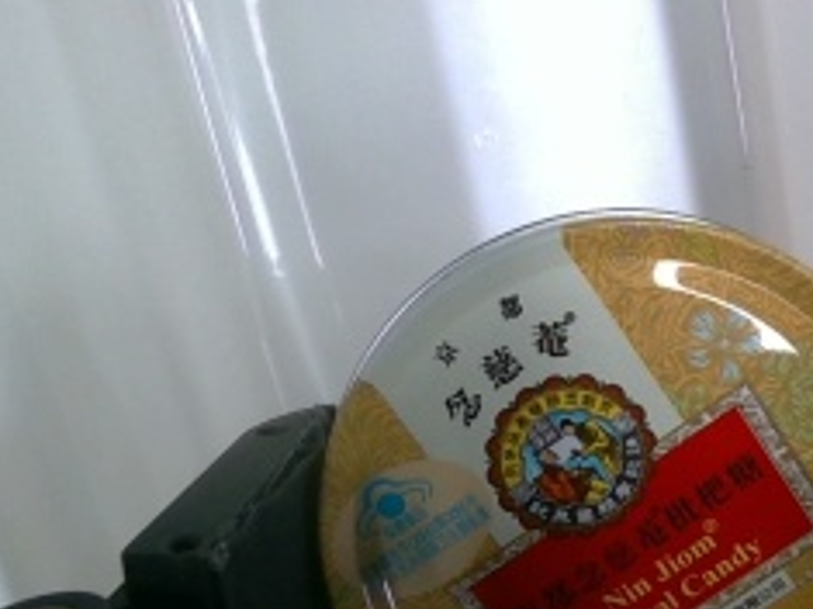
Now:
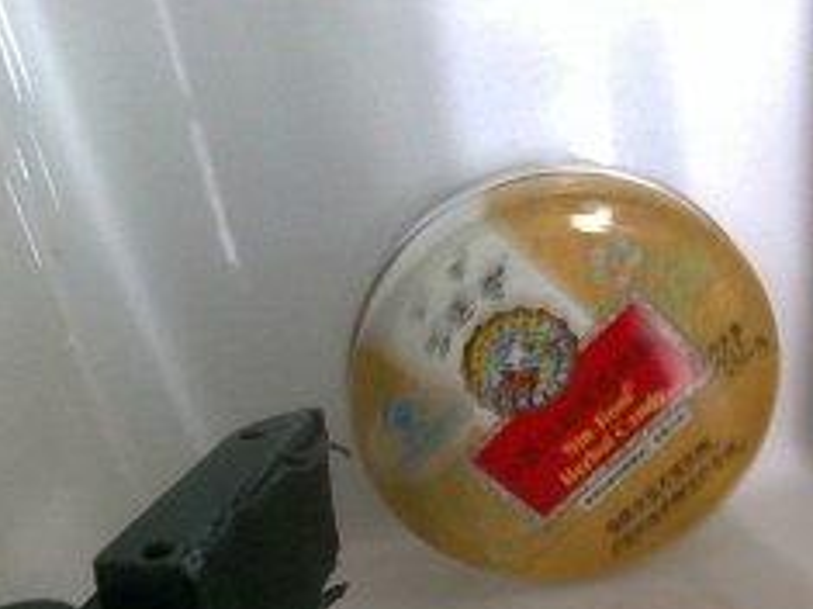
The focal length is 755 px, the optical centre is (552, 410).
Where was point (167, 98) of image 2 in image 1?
[333, 248]
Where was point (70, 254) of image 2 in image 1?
[279, 336]
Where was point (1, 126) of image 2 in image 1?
[249, 270]
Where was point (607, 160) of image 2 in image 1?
hidden
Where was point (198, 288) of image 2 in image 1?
[347, 351]
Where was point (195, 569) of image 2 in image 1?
on the gripper
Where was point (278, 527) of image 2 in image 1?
on the gripper
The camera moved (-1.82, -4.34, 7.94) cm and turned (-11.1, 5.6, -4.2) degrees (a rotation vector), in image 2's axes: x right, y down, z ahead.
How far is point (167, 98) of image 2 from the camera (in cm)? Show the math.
Match in image 1: (333, 248)
Lens distortion: small
With the camera's turn undone = (333, 248) rotated by (11.1, -5.6, 4.2) degrees = (252, 57)
Parallax in x = 252 - 167 = 85 px
Pixels from centre = 252 - 552 = -300 px
Depth = (focal length · move right - pixels from centre · move ahead) / parallax = (755 · (-1.82) - (-300) · 7.94) / 85 = (-1374.1 - (-2382)) / 85 = 1007.9 / 85 = 11.9 cm
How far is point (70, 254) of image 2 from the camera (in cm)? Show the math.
Match in image 1: (279, 336)
Lens distortion: small
With the camera's turn undone = (279, 336) rotated by (11.1, -5.6, 4.2) degrees = (191, 152)
Parallax in x = 191 - 70 = 121 px
Pixels from centre = 191 - 552 = -361 px
Depth = (focal length · move right - pixels from centre · move ahead) / parallax = (755 · (-1.82) - (-361) · 7.94) / 121 = (-1374.1 - (-2866.34)) / 121 = 1492.24 / 121 = 12.3 cm
